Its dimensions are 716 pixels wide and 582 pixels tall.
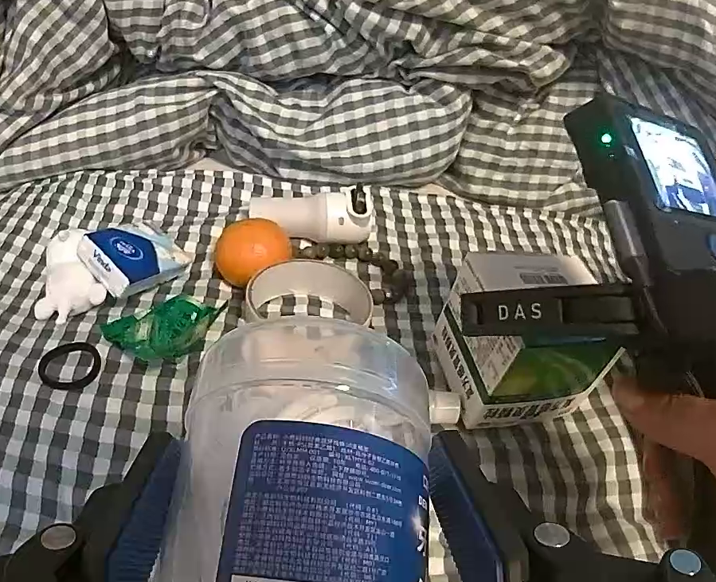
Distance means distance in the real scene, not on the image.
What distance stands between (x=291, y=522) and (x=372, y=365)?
0.038 metres

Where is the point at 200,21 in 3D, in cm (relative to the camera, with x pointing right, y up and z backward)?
(-14.4, 26.2, -40.6)

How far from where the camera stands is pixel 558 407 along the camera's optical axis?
0.293 metres

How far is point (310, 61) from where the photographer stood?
1.401ft

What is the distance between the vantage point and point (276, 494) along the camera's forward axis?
7.9 cm

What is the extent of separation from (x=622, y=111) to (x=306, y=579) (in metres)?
0.202

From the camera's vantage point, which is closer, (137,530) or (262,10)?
(137,530)

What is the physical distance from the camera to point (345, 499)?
8.0 centimetres

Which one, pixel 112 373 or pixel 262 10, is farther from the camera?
pixel 262 10

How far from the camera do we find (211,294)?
346 mm

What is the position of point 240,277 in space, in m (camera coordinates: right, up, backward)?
(-0.083, 0.010, -0.341)

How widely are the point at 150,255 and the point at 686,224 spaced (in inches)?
12.51

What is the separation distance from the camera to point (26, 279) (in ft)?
1.057

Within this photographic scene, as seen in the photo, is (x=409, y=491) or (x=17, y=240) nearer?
(x=409, y=491)

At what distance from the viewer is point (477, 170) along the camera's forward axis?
0.496 m

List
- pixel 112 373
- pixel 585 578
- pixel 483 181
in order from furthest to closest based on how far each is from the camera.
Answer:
pixel 483 181 → pixel 112 373 → pixel 585 578

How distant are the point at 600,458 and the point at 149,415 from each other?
287 mm

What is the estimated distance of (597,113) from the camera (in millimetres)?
176

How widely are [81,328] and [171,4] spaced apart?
0.317 m

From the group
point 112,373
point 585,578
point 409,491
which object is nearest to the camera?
point 585,578

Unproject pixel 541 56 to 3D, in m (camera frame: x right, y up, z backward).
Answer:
(0.181, 0.225, -0.413)

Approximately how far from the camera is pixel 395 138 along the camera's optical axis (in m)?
0.457

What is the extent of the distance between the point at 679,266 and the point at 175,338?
252mm
